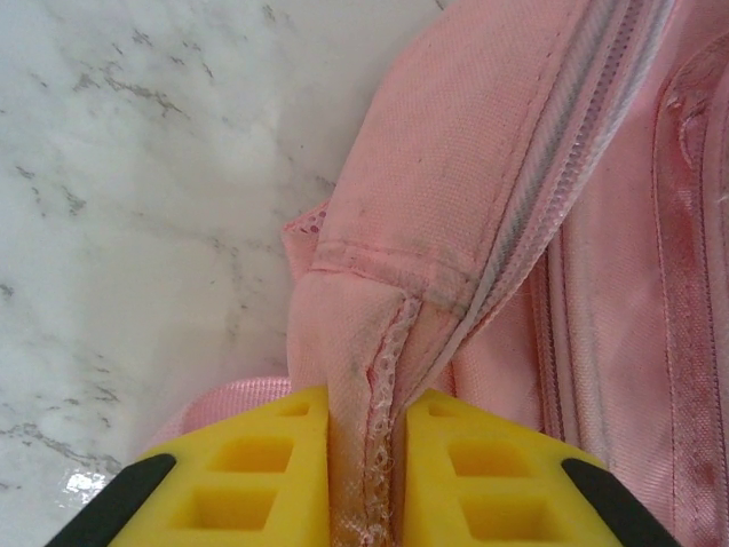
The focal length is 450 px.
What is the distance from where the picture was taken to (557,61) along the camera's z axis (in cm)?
6.9

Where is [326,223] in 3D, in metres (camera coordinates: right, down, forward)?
(-0.008, -0.010, 0.094)

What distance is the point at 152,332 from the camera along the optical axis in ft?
0.359

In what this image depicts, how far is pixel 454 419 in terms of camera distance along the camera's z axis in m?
0.076

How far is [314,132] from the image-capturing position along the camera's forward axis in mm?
118

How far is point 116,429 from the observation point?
109 mm

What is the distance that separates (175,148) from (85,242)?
0.097 feet

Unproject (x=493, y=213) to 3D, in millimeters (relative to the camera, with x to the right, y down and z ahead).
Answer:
(21, -10, 72)

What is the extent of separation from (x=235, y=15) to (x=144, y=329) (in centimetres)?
7.9

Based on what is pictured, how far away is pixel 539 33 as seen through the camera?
72 mm

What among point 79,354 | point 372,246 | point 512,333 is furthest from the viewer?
point 512,333

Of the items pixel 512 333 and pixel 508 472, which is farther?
pixel 512 333

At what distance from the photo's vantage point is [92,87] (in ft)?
0.318

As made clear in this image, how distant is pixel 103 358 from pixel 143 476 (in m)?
0.057

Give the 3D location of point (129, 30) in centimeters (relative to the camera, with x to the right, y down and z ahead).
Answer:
(-5.2, -5.4, 9.8)

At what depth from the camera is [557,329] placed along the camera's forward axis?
0.141m

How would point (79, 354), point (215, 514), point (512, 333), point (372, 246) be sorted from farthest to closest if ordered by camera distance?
point (512, 333) > point (79, 354) > point (372, 246) > point (215, 514)

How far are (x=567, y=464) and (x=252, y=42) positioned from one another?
11.0cm

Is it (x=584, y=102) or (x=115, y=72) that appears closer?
(x=584, y=102)

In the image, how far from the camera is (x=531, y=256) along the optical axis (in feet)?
0.246

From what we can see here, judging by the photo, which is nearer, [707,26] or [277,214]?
[277,214]

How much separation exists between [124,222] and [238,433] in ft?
0.200
